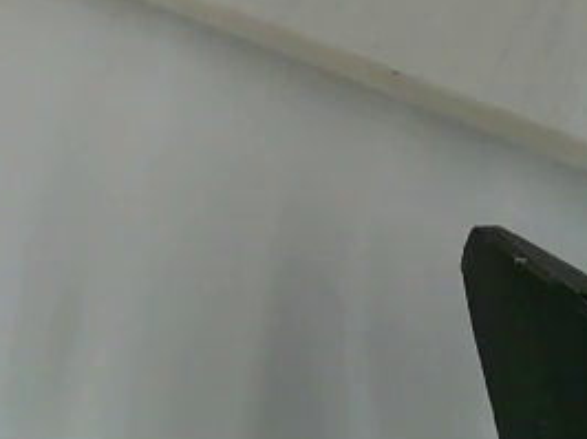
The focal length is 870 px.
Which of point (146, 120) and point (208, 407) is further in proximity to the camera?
point (146, 120)

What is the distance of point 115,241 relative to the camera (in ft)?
0.98

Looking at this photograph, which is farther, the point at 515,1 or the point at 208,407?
the point at 208,407

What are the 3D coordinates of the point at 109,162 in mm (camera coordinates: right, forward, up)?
(-67, 311, 21)

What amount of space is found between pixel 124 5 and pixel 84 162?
0.07m

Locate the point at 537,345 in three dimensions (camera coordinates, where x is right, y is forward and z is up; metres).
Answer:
(0.033, 0.122, -0.017)

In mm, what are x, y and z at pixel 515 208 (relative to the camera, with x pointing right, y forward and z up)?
(70, 283, 4)

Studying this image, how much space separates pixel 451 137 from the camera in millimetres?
294

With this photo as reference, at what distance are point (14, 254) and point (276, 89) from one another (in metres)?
0.11

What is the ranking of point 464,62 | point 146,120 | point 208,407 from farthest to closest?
point 146,120 → point 208,407 → point 464,62

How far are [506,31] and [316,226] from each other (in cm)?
8.9

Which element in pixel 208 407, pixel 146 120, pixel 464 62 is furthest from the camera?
pixel 146 120

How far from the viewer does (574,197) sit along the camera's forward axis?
28.2cm

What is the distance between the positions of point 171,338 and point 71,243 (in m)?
0.05

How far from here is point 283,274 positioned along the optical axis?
287 mm

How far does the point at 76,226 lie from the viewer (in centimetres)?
30.4

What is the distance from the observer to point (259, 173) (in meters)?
0.30

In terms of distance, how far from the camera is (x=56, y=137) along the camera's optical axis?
12.48 inches

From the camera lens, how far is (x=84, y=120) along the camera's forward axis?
31.8 centimetres

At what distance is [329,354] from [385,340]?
18 mm

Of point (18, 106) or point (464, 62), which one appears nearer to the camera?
point (464, 62)

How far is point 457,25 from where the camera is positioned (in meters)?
0.24
